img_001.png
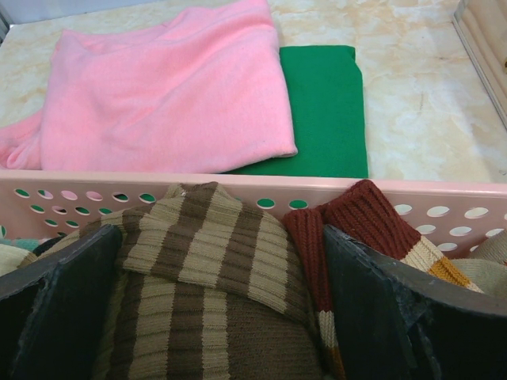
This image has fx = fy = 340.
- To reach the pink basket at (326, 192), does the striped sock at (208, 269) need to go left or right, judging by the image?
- Right
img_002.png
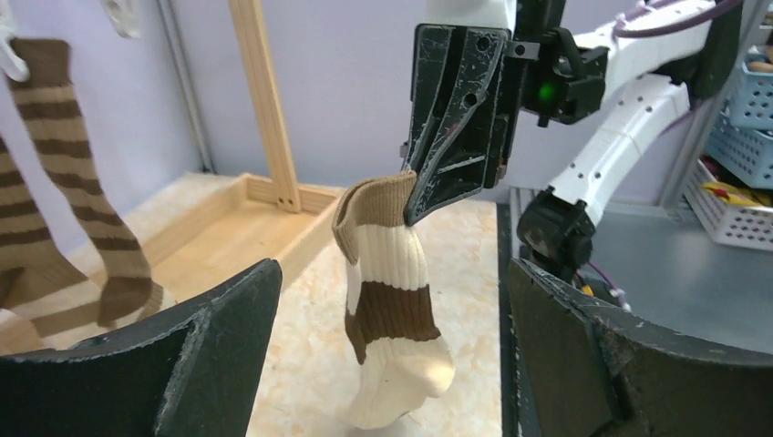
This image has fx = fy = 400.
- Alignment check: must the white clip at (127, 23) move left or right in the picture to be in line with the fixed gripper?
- Right
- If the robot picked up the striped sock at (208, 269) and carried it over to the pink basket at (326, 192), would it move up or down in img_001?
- Up
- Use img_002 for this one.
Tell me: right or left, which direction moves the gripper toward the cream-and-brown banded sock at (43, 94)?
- Left
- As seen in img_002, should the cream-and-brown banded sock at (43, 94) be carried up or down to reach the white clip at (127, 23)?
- Up
